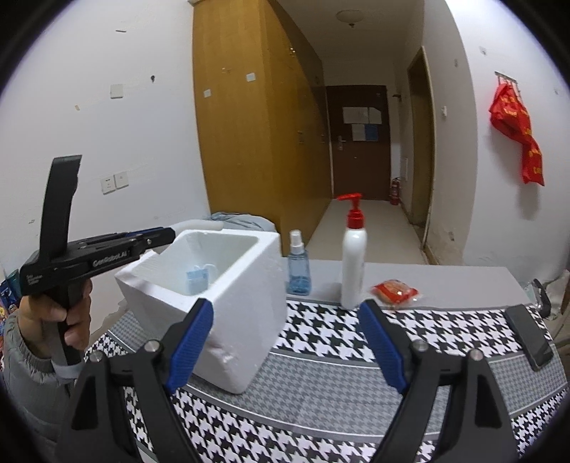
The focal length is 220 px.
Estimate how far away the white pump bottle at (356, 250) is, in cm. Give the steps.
Physical size ≈ 3.8 cm
Endpoints: (342, 251), (366, 250)
Size in pixels = √((366 − 342)² + (251 − 250)²) = 24 px
Depth = focal length × physical size ÷ size in pixels = 220 × 3.8 ÷ 24 = 34.8 cm
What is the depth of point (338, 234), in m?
2.472
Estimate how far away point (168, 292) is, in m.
0.193
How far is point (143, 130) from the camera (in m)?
0.960
